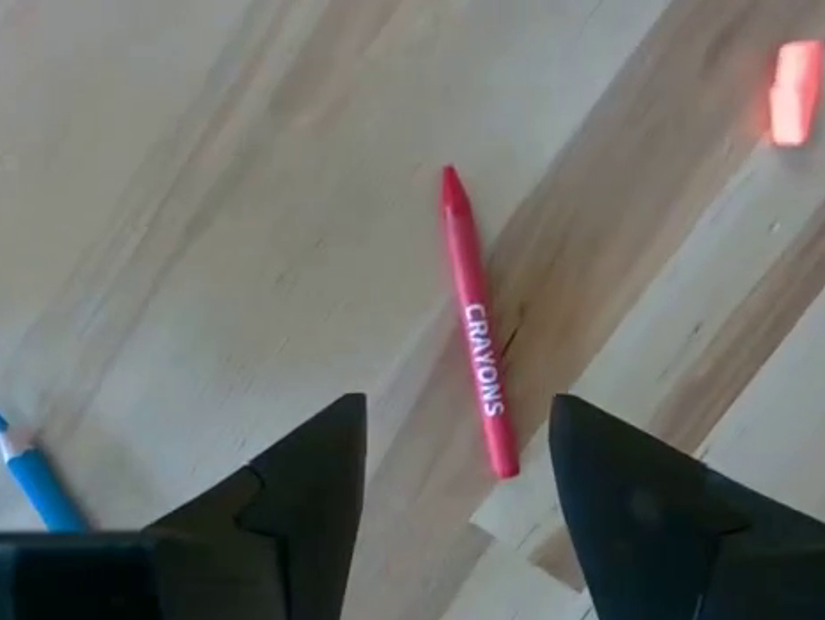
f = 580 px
Q1. Move the jaws to point at the blue pencil: how far each way in cm? A rough figure will do.
A1. left: 12 centimetres, down: 4 centimetres

Q2. How far from the tips of my gripper is the red crayon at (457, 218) in cm? A rough figure will do.
A2. 6 centimetres

